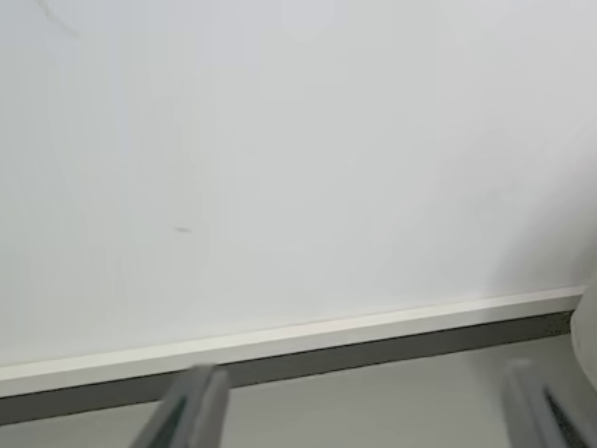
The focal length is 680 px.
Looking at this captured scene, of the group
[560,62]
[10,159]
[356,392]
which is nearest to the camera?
[10,159]

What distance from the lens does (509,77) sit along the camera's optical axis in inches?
22.49

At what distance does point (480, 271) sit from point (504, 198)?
87 millimetres

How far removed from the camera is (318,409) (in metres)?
0.672

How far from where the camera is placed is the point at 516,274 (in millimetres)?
714

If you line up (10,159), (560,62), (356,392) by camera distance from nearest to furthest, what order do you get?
(10,159) < (560,62) < (356,392)

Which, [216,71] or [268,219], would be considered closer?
[216,71]

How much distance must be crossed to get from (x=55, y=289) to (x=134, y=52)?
0.684 ft

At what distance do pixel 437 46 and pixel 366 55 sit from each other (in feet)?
0.189

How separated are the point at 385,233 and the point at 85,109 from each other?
0.279 m

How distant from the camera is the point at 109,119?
1.650ft

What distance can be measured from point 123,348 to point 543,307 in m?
0.451

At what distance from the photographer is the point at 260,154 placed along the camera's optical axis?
1.805ft

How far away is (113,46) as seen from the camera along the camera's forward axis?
18.72 inches

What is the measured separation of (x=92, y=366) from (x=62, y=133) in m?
0.220

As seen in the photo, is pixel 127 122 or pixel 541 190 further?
pixel 541 190

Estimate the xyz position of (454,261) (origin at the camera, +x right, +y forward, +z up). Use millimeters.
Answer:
(156, 677, -37)

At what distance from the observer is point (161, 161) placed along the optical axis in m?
0.530

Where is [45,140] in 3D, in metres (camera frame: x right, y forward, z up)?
(-0.174, 0.498, 0.056)

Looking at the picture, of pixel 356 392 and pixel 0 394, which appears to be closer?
pixel 0 394

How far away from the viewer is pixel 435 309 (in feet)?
2.313

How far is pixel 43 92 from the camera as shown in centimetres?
48.0

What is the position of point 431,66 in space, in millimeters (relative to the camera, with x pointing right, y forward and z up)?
(104, 548, 121)
